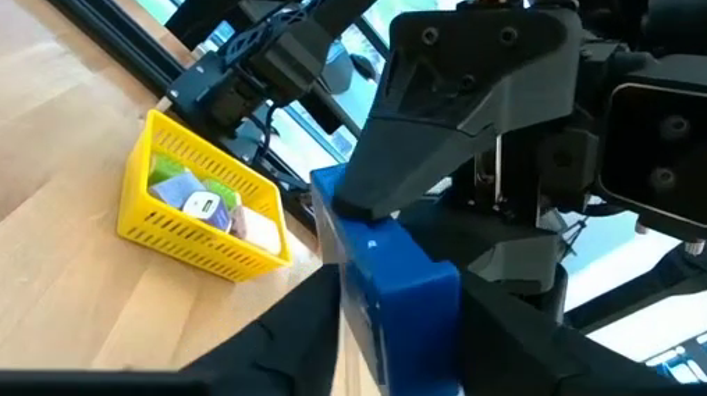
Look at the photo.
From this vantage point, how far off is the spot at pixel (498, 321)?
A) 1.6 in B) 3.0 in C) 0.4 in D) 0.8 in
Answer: B) 3.0 in
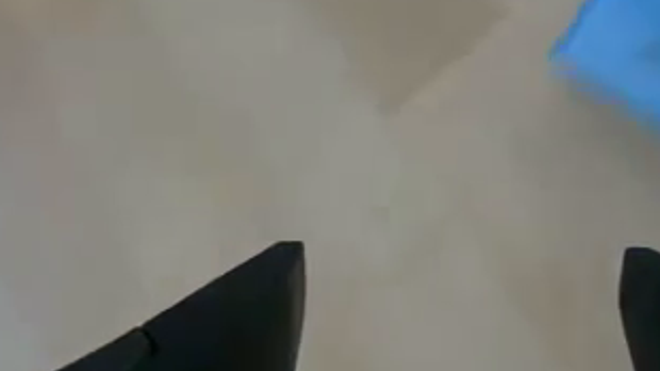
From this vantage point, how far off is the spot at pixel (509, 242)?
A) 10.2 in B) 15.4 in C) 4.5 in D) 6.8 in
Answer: D) 6.8 in
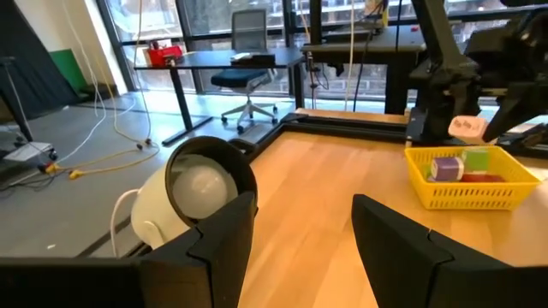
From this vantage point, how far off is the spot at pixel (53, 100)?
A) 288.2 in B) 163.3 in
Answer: B) 163.3 in
